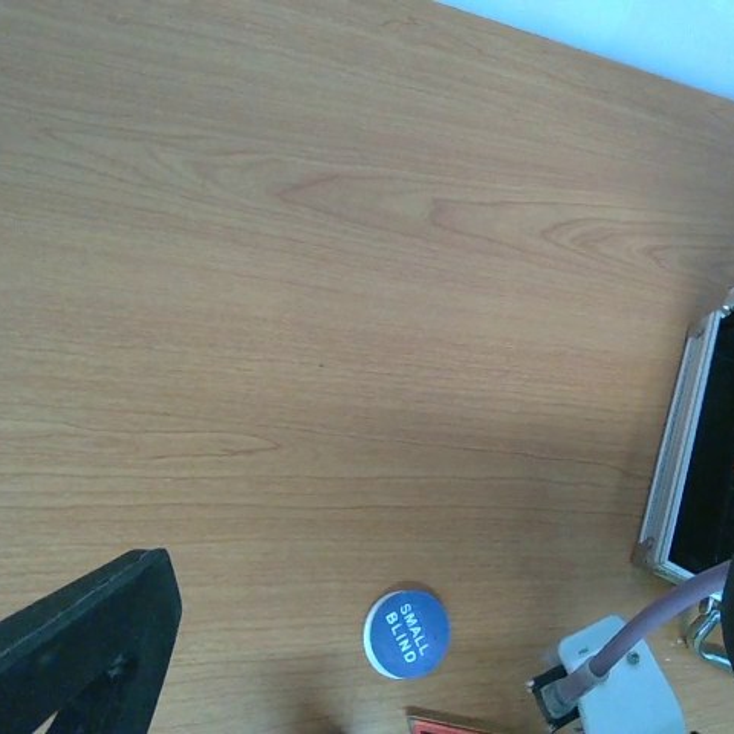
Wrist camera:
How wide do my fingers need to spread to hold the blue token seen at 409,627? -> Roughly 4.9 centimeters.
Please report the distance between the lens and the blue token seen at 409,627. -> Roughly 33.9 centimeters from the viewpoint.
